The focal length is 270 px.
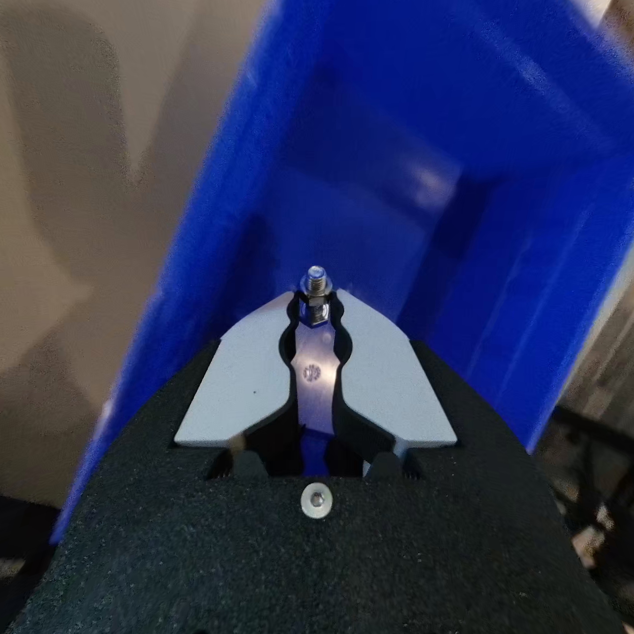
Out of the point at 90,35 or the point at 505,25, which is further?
the point at 90,35

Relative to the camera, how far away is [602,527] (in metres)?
1.192

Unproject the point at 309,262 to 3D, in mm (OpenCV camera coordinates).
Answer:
(-6, -42, 204)

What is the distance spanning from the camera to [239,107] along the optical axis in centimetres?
8.9

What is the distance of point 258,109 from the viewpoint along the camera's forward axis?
4.24 inches

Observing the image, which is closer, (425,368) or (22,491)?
(425,368)

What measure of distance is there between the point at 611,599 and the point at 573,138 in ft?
6.076

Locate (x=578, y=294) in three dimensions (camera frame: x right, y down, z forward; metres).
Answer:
(0.152, -0.013, 0.155)

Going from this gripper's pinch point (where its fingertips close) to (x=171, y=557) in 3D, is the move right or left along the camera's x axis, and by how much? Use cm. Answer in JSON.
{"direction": "left", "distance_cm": 2.2}

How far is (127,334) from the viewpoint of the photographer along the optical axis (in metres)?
0.184

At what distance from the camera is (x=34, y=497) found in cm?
18.4

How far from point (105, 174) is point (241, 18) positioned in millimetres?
132

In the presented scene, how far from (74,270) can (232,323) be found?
10.2 cm

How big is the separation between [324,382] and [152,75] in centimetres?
23.9

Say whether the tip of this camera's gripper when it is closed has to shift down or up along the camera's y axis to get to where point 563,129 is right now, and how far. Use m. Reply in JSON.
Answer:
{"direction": "up", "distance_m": 0.104}

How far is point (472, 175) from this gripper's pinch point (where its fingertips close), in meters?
0.191

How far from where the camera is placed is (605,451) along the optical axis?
143.1 cm

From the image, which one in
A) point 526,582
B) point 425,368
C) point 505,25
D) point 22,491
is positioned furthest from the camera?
point 22,491

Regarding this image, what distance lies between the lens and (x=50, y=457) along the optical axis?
183 millimetres

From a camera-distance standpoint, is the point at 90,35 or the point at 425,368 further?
the point at 90,35

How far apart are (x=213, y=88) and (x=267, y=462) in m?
0.254

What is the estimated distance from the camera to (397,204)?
0.215 meters

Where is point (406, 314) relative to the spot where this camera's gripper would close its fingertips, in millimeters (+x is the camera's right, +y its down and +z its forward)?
(79, 8, 91)

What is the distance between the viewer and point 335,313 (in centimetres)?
12.2

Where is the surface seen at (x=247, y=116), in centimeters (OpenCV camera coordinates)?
(-2.6, -7.5, 9.9)

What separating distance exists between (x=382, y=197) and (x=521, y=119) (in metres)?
0.092

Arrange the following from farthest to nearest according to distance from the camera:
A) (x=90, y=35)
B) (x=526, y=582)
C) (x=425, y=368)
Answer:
1. (x=90, y=35)
2. (x=425, y=368)
3. (x=526, y=582)
